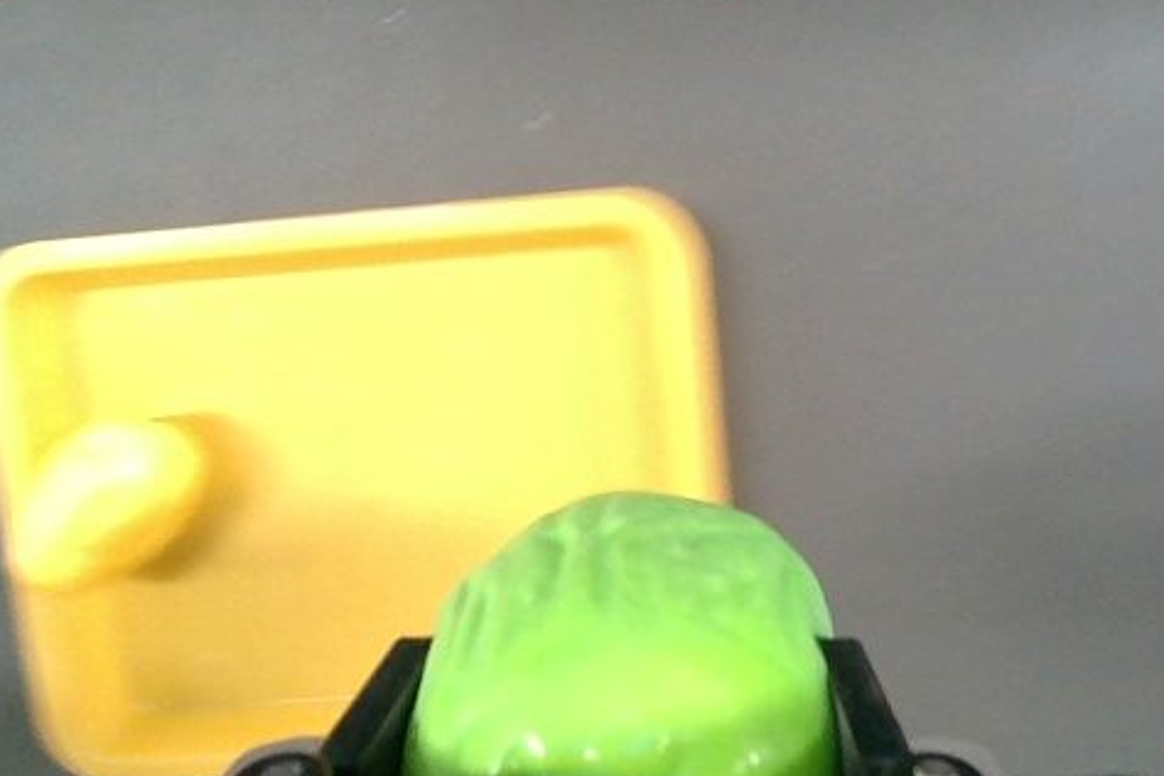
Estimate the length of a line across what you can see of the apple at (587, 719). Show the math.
Actual size ≈ 5.9 cm
Edges: (411, 719), (831, 719)
Size in the image = 831 - 411 = 420 px
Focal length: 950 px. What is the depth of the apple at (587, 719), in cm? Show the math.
Distance = focal length · actual size / size in the image = 950 · 5.9 / 420 = 13.3 cm
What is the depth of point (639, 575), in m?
0.144
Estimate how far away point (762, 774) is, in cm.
12.5
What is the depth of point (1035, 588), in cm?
46.4
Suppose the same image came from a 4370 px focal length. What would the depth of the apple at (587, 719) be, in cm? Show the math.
Distance = focal length · actual size / size in the image = 4370 · 5.9 / 420 = 61.4 cm
